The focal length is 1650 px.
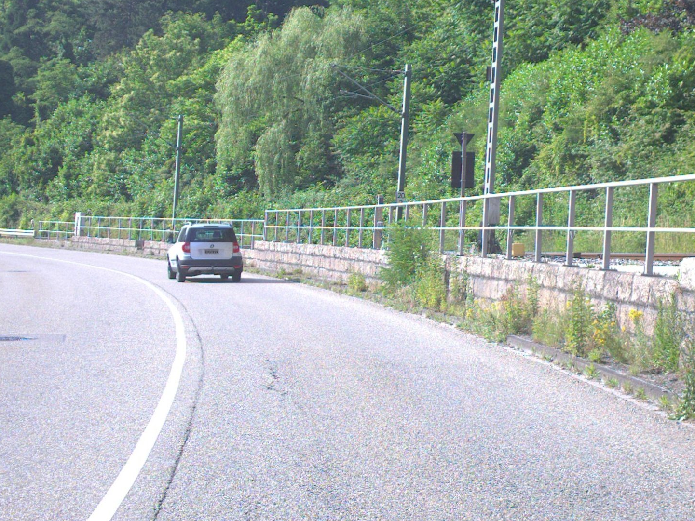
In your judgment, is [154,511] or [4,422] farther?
[4,422]

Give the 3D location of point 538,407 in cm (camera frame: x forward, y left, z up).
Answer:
(1407, -163, -124)

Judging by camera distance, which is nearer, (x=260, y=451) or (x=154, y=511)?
(x=154, y=511)

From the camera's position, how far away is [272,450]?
11.5 metres

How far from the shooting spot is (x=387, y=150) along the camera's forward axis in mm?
79718

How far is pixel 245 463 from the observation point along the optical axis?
10.9 m

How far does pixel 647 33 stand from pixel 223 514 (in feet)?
161

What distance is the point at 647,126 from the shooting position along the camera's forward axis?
5029 cm

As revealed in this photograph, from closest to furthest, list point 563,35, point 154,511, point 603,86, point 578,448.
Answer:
point 154,511 → point 578,448 → point 603,86 → point 563,35

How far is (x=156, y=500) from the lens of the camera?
9417 mm

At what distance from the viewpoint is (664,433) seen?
1242 centimetres

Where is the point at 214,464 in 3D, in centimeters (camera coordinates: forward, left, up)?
(1085, 87, -133)

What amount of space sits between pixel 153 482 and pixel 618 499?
279cm

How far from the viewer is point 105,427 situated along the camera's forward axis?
12683mm

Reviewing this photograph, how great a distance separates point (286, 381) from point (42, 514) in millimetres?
7530

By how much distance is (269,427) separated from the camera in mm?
12907

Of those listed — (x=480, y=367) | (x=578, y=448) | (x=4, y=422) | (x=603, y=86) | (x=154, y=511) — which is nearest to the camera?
(x=154, y=511)

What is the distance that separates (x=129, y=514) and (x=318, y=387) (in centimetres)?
687

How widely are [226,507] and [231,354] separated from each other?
1058 cm

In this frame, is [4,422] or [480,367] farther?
[480,367]

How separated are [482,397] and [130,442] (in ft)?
13.4

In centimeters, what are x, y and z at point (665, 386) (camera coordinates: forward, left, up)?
(1492, -288, -113)

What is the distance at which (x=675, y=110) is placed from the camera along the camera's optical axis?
49.5 metres
